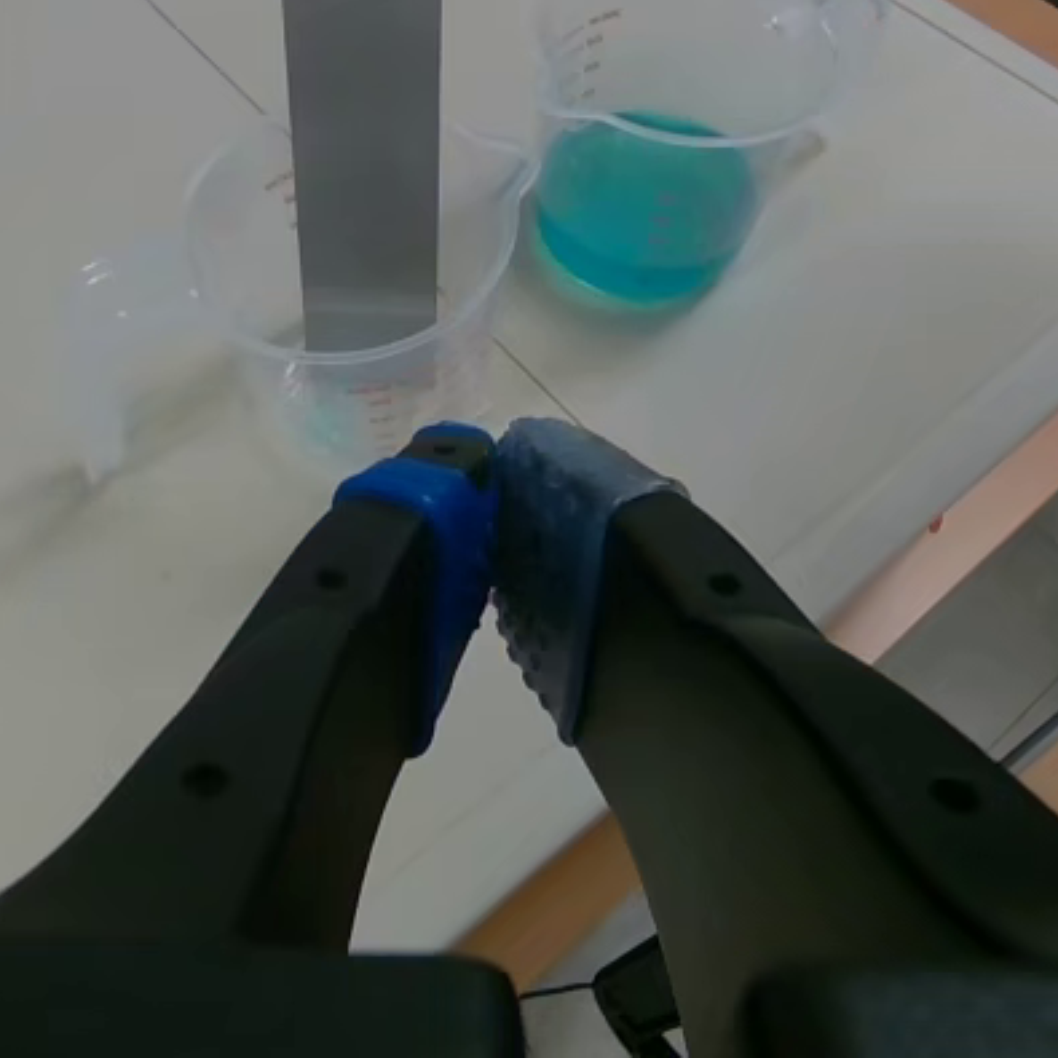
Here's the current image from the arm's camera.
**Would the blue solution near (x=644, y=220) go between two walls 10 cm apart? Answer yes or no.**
Yes.

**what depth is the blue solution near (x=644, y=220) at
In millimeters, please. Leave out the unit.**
346

